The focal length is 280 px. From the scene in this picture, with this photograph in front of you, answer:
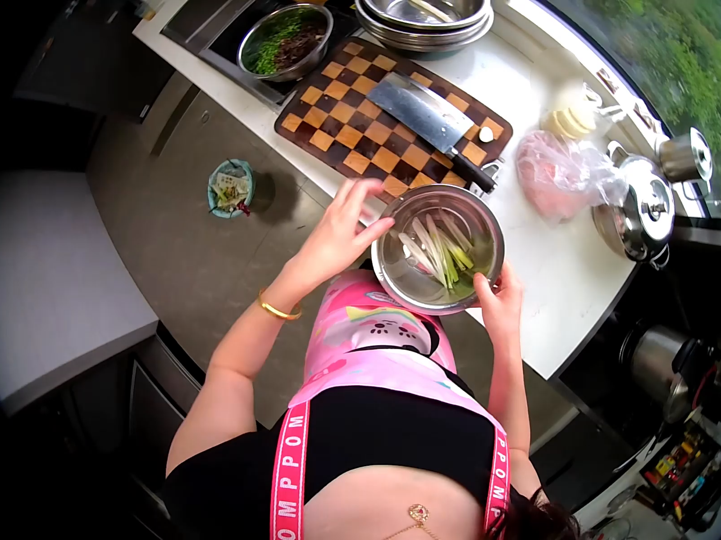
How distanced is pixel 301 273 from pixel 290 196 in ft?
3.50

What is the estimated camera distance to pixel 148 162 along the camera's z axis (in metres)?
1.18

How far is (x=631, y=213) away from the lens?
32.2 cm

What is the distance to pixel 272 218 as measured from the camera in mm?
1273

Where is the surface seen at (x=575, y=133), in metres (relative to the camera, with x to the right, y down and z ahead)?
(0.413, -0.272, 0.371)

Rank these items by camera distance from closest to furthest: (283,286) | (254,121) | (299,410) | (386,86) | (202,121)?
(299,410) → (283,286) → (386,86) → (254,121) → (202,121)

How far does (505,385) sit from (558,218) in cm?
35.7

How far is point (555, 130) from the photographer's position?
0.39 metres

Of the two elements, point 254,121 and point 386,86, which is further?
point 254,121

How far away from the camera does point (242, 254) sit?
130.3cm

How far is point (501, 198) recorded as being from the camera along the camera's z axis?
0.50 metres

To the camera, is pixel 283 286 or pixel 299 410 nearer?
pixel 299 410

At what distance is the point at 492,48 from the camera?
47.8 centimetres

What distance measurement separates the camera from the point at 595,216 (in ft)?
1.44

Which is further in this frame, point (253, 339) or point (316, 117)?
point (316, 117)

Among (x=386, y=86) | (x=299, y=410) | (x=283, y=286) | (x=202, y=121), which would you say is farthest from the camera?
(x=202, y=121)

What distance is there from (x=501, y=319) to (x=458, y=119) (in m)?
0.38

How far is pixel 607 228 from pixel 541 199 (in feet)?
0.59

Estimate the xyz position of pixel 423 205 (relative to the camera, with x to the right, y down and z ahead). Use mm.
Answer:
(98, -101, 418)

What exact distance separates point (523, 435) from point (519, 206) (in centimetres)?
44.1

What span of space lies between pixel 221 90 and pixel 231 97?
0.05m

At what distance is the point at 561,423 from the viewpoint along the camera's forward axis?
1108mm

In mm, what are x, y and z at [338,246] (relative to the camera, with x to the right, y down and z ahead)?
(-25, -26, 310)
